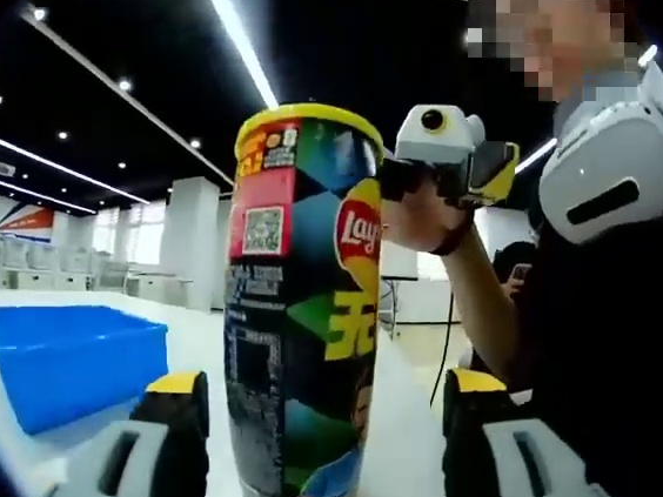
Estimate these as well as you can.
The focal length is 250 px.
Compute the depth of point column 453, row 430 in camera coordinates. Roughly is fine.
7 centimetres.
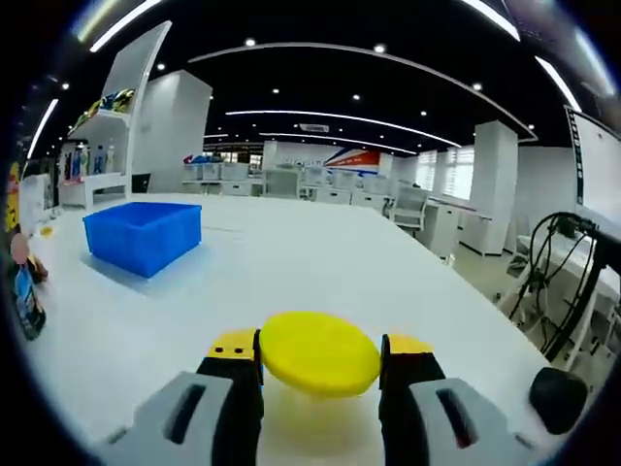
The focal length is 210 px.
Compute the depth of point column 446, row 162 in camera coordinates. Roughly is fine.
470 centimetres.
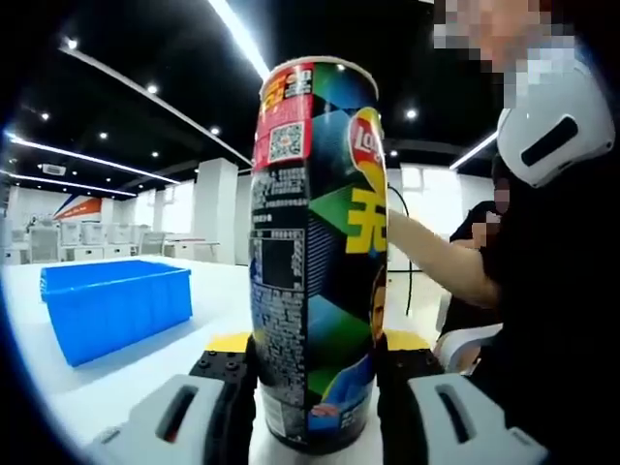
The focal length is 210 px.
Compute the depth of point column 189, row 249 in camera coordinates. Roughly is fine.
274 centimetres.
